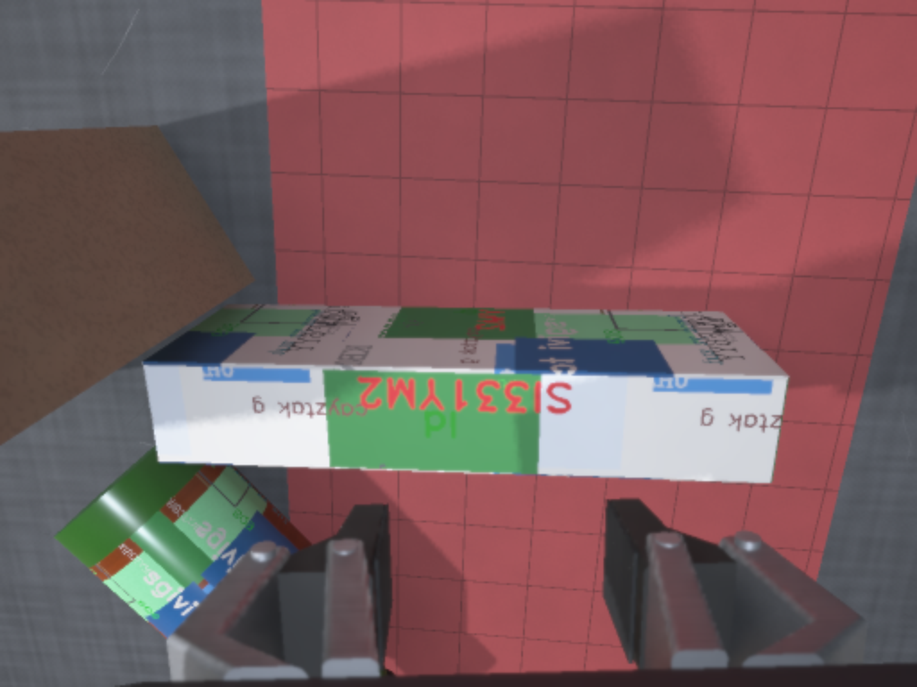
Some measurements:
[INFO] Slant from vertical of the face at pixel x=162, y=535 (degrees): 58
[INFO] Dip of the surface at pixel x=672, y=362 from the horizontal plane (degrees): 90
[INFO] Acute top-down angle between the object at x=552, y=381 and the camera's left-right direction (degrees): 0
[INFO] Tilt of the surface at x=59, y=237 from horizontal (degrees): 90
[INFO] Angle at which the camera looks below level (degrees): 71
